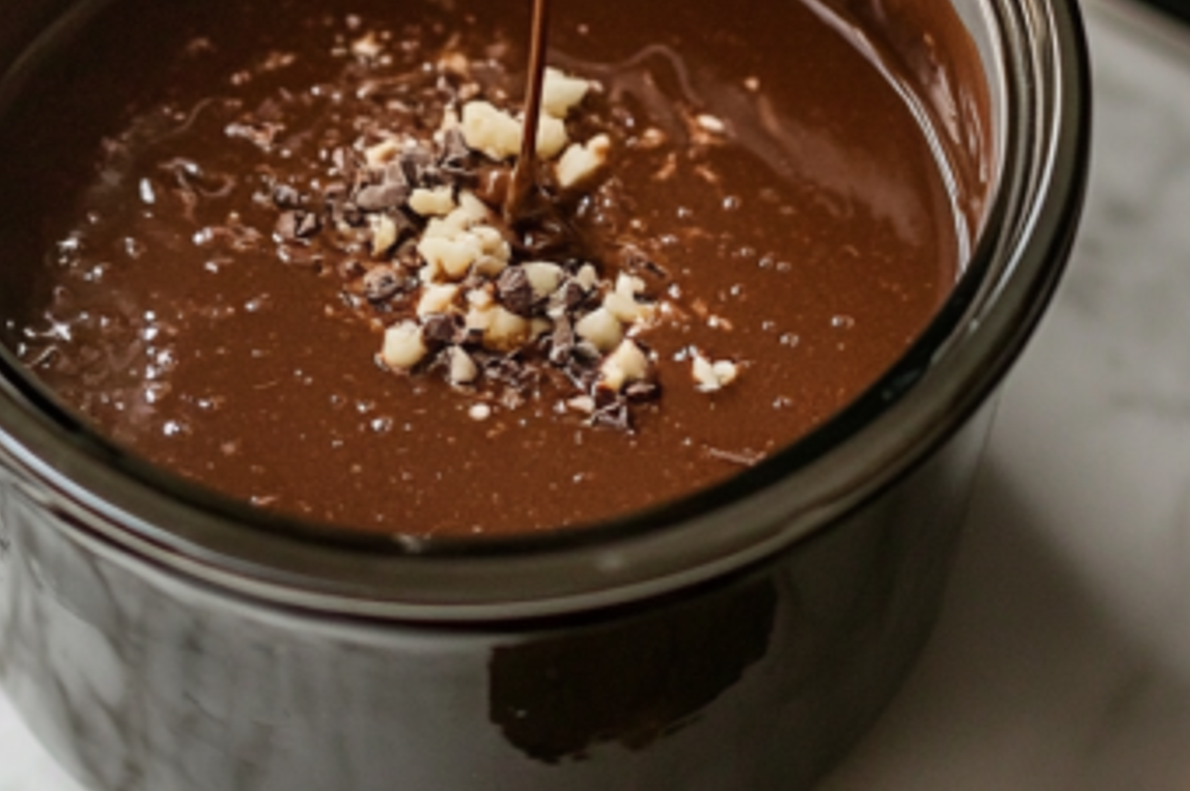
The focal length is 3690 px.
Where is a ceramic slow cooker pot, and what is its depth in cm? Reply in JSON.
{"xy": [432, 635], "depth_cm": 46.9}
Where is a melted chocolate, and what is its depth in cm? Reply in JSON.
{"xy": [358, 36], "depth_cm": 56.9}
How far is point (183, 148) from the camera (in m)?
0.554
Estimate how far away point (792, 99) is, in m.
0.559
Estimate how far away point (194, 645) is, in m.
0.491
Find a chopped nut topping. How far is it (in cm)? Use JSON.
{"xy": [474, 257], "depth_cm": 53.2}
